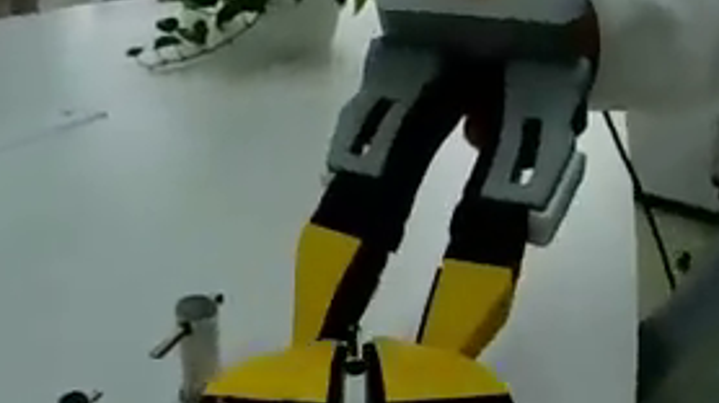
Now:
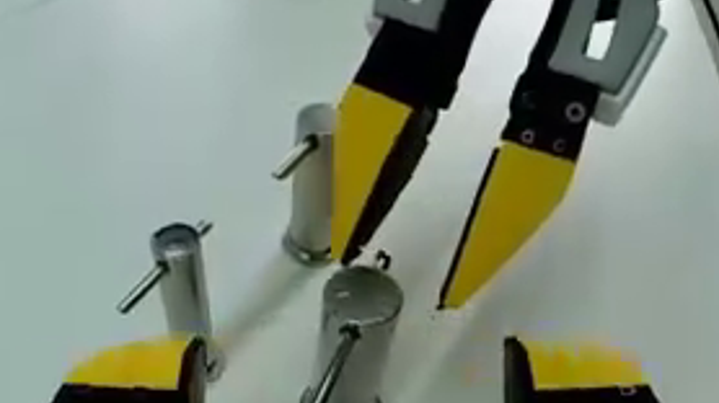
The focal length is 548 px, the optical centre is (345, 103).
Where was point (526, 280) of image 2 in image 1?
out of view
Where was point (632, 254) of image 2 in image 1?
hidden
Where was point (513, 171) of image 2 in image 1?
moved
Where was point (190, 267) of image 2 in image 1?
out of view
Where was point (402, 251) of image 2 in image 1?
out of view
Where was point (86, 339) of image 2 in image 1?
out of view
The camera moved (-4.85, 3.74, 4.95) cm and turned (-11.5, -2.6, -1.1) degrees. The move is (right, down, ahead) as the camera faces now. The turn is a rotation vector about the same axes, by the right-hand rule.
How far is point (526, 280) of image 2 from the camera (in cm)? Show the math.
Match in image 1: out of view, so can't triangulate
Depth ≈ 22.1 cm
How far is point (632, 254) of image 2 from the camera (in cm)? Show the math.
Match in image 1: hidden, so can't triangulate
Depth ≈ 23.8 cm
